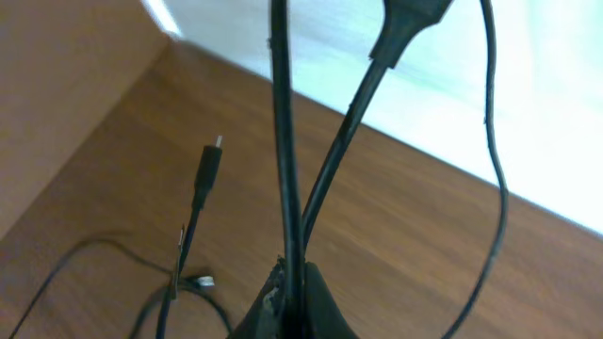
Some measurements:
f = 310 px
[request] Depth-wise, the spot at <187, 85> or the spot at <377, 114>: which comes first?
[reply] spot at <377, 114>
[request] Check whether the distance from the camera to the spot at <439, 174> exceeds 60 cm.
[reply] no
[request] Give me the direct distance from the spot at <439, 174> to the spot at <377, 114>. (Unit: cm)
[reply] 11.3
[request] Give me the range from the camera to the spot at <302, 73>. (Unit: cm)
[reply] 40.5
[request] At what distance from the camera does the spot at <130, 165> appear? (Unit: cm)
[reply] 43.0
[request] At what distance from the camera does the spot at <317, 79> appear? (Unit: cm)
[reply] 40.0
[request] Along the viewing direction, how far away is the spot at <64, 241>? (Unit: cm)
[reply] 39.8
